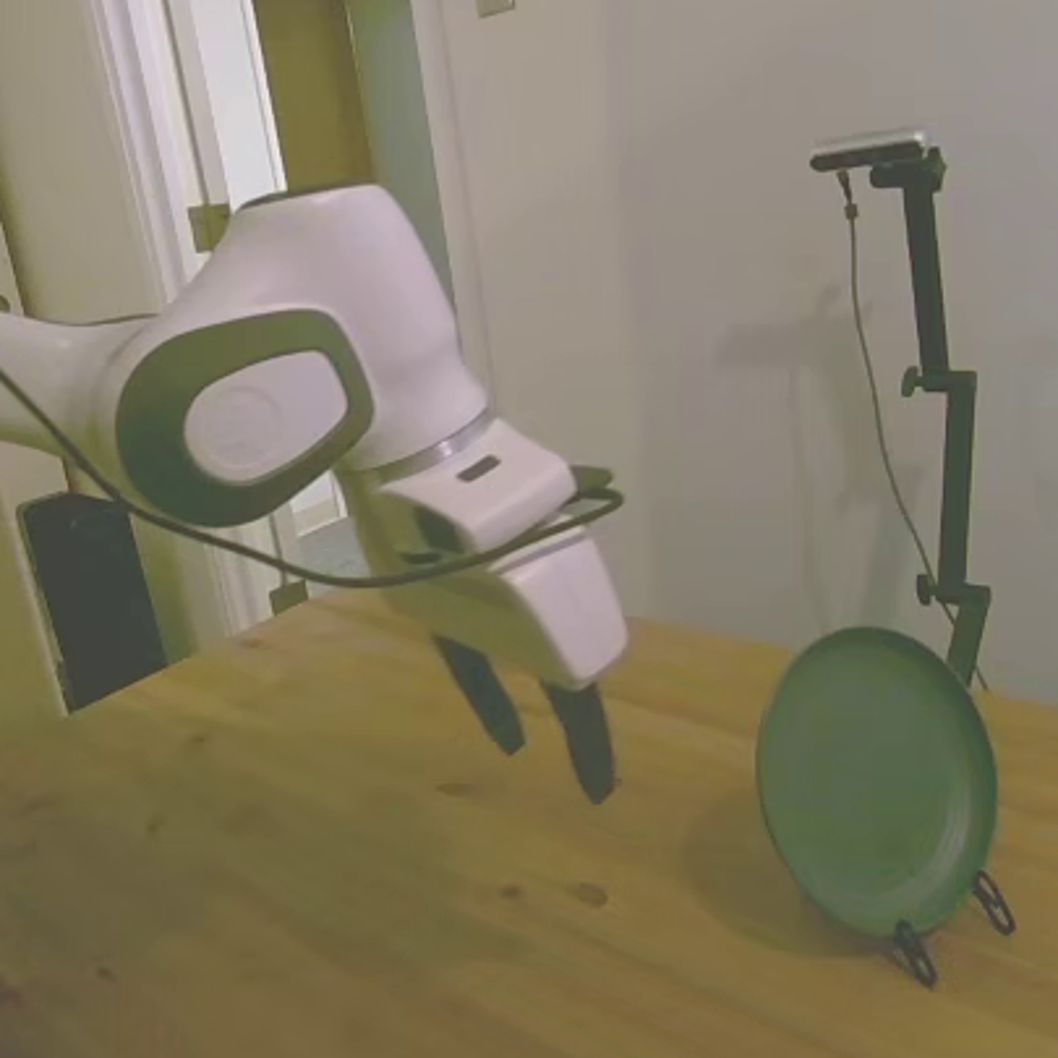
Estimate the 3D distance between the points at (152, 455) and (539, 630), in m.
0.189
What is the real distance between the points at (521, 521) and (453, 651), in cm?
17.2
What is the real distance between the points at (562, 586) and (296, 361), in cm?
15.9
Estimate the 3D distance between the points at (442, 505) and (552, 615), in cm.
7.2
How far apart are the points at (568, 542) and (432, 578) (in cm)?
11.1
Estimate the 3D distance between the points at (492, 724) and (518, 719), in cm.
1.9
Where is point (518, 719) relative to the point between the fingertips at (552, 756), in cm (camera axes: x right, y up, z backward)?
-2.1, 1.3, -3.4
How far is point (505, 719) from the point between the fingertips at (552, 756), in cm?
4.2
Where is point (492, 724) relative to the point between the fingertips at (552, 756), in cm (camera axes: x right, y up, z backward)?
-3.6, 1.2, -2.3
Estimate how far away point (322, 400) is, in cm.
45.2
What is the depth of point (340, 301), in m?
0.471
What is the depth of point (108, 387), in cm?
45.9
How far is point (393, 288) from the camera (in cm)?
48.1
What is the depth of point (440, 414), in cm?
50.2
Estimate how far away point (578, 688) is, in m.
0.541
